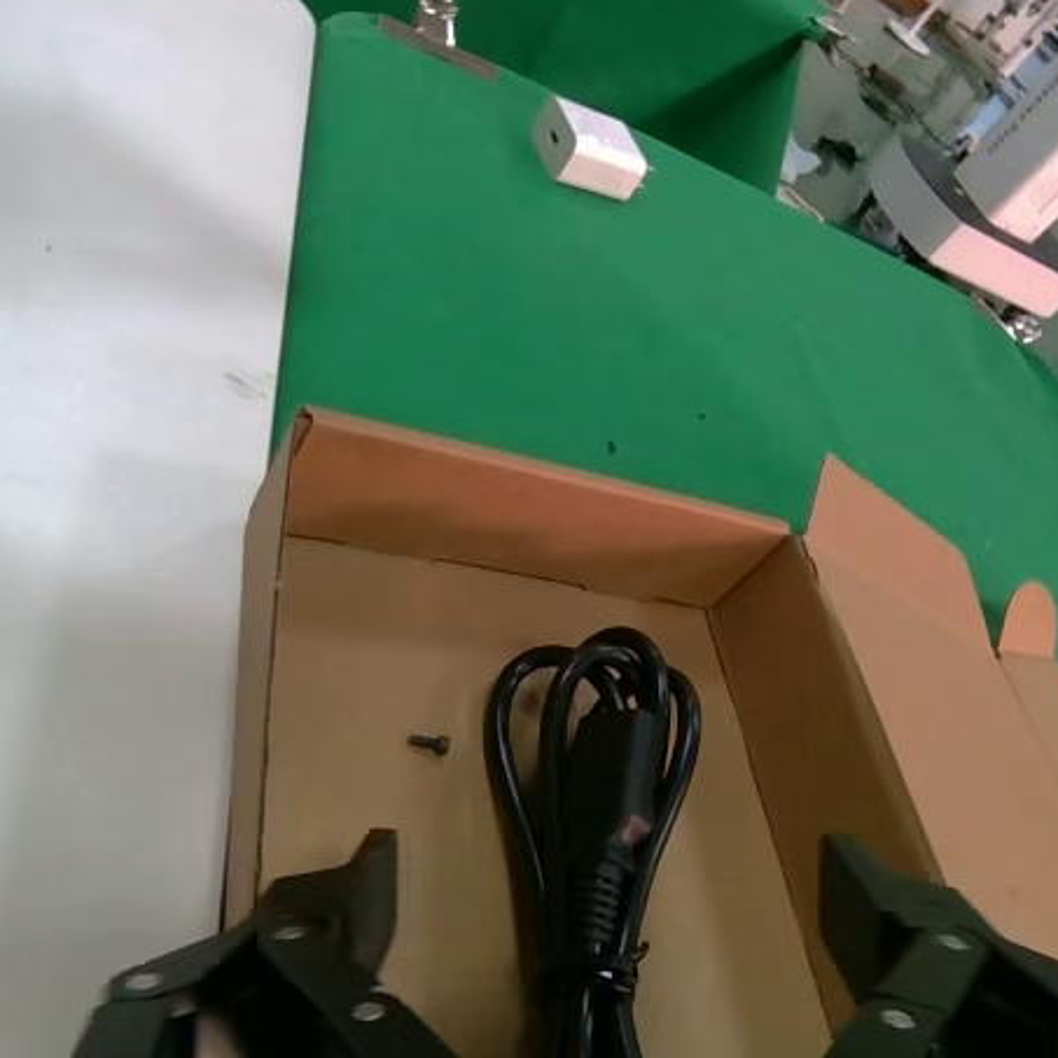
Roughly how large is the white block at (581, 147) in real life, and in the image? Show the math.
Physical span ~ 6.7 cm
Opposite edges: (534, 129), (646, 172)
Span in the image = sqrt((646 - 534)**2 + (172 - 129)**2) = 120 px
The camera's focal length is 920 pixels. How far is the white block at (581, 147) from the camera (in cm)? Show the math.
Depth = focal length * physical span / span in the image = 920 * 6.7 / 120 = 51.4 cm
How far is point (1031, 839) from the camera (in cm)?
34.1
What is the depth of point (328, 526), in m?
0.27
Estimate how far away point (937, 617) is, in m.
0.37
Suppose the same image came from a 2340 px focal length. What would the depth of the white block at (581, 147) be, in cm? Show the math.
Depth = focal length * physical span / span in the image = 2340 * 6.7 / 120 = 130.7 cm
